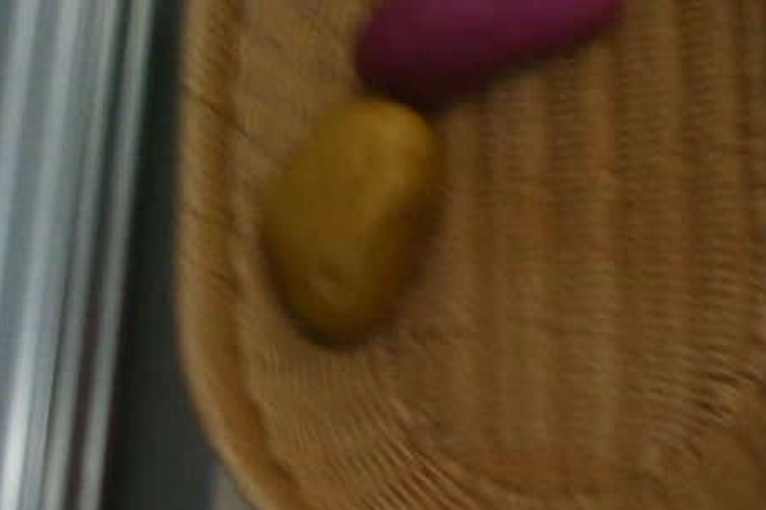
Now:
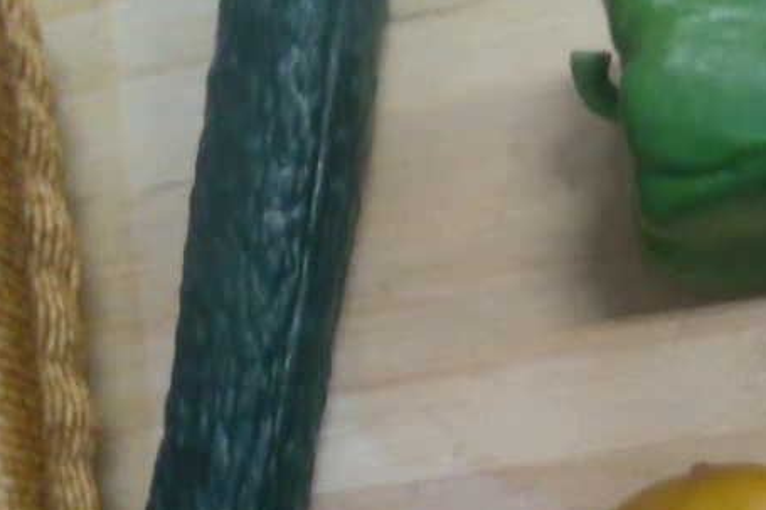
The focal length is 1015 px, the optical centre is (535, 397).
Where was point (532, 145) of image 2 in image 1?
out of view
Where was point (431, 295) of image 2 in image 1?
out of view
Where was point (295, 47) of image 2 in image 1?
out of view
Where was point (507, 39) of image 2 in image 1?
out of view
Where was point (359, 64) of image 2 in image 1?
out of view
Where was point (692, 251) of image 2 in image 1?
out of view
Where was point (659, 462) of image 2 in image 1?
out of view
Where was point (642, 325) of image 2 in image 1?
out of view
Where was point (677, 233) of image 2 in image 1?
out of view
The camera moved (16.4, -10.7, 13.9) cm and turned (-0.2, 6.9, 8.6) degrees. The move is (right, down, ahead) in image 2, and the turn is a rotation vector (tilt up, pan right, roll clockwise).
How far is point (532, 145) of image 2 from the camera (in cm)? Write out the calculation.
Match in image 1: out of view, so can't triangulate
Depth by eye ≈ 25.5 cm
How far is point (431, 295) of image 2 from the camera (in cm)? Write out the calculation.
Match in image 1: out of view, so can't triangulate
Depth by eye ≈ 25.4 cm
